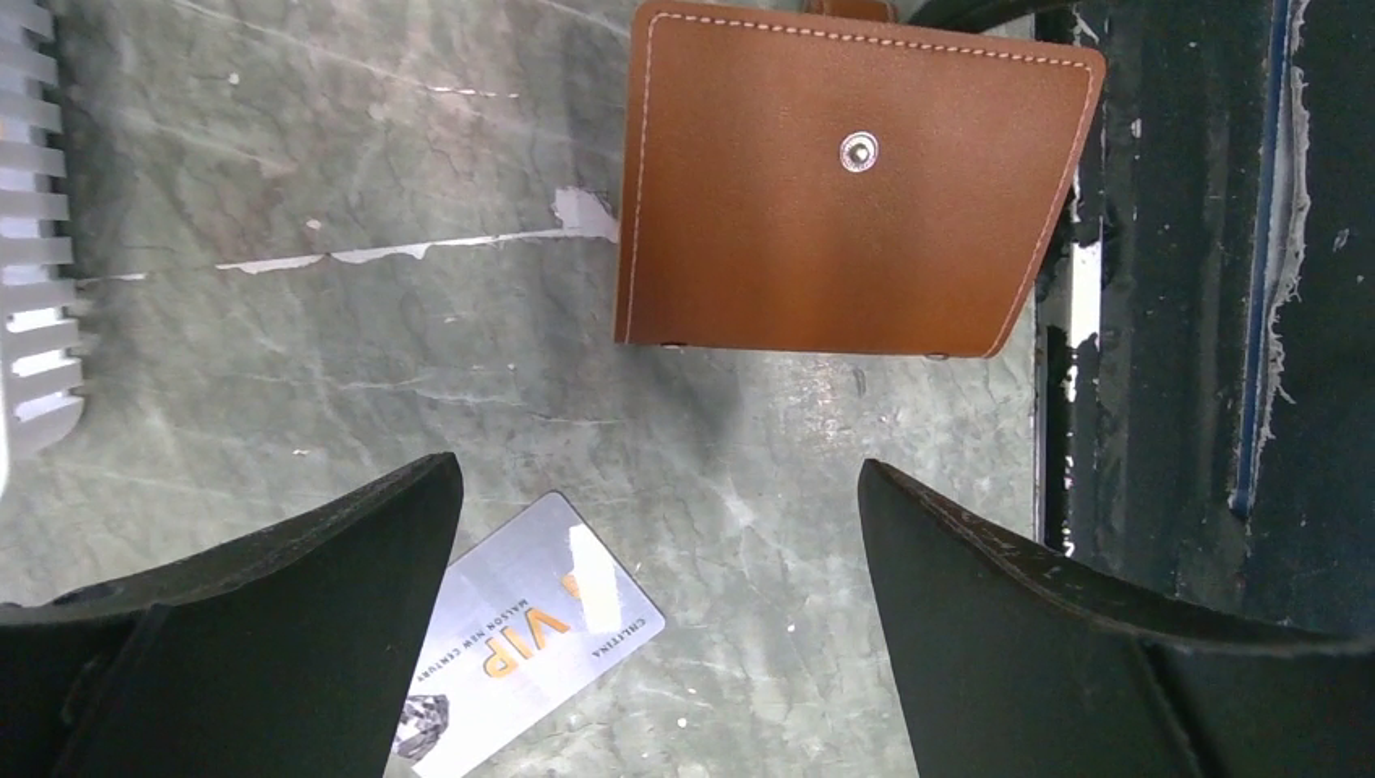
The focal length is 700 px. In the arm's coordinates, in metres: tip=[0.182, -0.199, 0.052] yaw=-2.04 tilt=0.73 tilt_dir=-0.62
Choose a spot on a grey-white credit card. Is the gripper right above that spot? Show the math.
Grey-white credit card: at (547, 615)
Going straight down, the gripper lands at: (643, 428)
Error right in the image ≈ -0.027 m
Error up in the image ≈ -0.055 m
Image right, in the arm's axes = (cos(yaw), sin(yaw)) = (cos(-2.04), sin(-2.04)) = (-0.452, -0.892)
Image up, in the arm's axes = (-sin(yaw), cos(yaw)) = (0.892, -0.452)
Move = error right · image right + error up · image up = -0.027 · (-0.452, -0.892) + (-0.055) · (0.892, -0.452) = (-0.037, 0.049) m
New position = tip + move = (0.182, -0.199) + (-0.037, 0.049) = (0.145, -0.150) m
Distance to move = √((-0.037)² + 0.049²) = 0.061 m
Lined up (within 0.02 m)? 0.061 ≥ 0.02, so no
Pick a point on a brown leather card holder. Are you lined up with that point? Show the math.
Brown leather card holder: at (852, 146)
Going straight down, the gripper lands at: (643, 428)
Error right in the image ≈ 0.044 m
Error up in the image ≈ 0.070 m
Image right, in the arm's axes = (cos(yaw), sin(yaw)) = (cos(-2.04), sin(-2.04)) = (-0.452, -0.892)
Image up, in the arm's axes = (-sin(yaw), cos(yaw)) = (0.892, -0.452)
Move = error right · image right + error up · image up = 0.044 · (-0.452, -0.892) + 0.070 · (0.892, -0.452) = (0.043, -0.071) m
New position = tip + move = (0.182, -0.199) + (0.043, -0.071) = (0.225, -0.270) m
Distance to move = √(0.043² + (-0.071)²) = 0.083 m
Lined up (within 0.02 m)? 0.083 ≥ 0.02, so no
